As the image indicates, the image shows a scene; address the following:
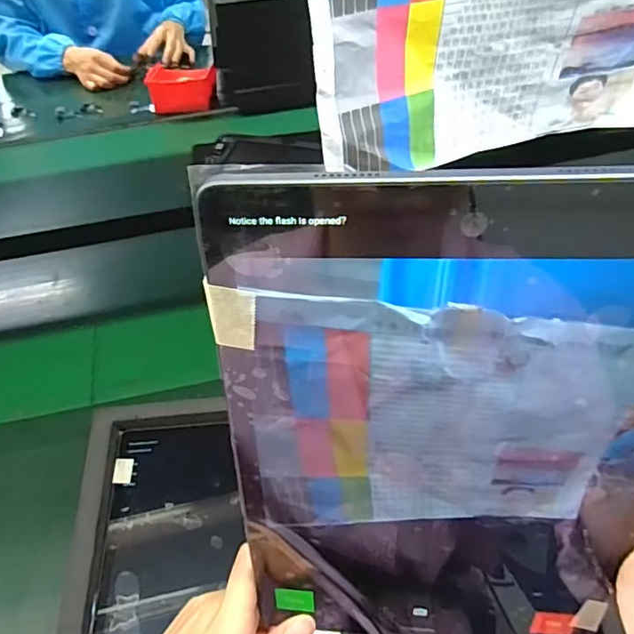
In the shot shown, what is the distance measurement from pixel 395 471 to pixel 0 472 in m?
0.458

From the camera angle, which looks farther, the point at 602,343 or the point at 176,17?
the point at 176,17

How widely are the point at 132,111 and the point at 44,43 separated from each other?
0.930 feet

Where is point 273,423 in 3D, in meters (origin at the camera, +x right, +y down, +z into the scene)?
(-0.018, 0.042, 0.212)

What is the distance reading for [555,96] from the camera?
1.470 feet

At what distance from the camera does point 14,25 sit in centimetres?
117.4

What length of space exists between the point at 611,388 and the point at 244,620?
0.202m

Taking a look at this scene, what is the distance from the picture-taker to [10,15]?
3.806 ft

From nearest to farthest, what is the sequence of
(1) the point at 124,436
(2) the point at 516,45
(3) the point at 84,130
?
(2) the point at 516,45 < (1) the point at 124,436 < (3) the point at 84,130

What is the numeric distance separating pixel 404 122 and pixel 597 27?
0.517ft

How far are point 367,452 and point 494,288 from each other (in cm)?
8.5

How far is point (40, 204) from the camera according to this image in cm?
97.3

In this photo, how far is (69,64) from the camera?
3.732 feet

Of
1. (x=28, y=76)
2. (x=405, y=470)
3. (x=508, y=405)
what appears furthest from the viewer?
(x=28, y=76)

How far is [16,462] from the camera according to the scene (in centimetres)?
51.4

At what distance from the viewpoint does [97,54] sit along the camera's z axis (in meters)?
1.105

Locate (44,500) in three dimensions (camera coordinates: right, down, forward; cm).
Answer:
(-26.3, 17.6, 49.9)

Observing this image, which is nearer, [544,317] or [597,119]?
[544,317]

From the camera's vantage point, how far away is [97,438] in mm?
507

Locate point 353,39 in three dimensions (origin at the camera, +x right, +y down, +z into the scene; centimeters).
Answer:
(2.3, -18.7, 35.9)

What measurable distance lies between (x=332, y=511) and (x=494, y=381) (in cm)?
9.6

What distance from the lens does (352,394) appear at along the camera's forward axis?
0.200 m

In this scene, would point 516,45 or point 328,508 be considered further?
point 516,45
